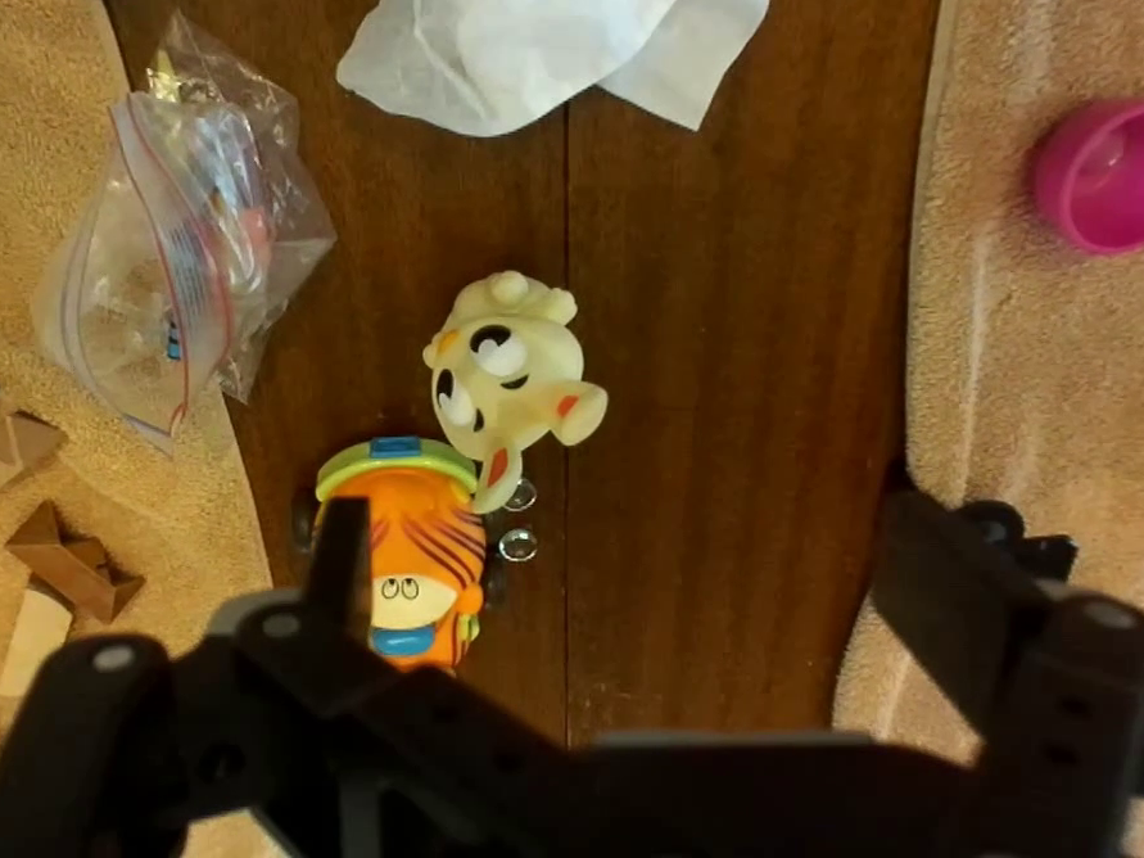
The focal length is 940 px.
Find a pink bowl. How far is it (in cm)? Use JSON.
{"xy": [1121, 166], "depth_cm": 37.4}
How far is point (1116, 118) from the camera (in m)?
0.348
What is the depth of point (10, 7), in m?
0.330
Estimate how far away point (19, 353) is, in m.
0.394
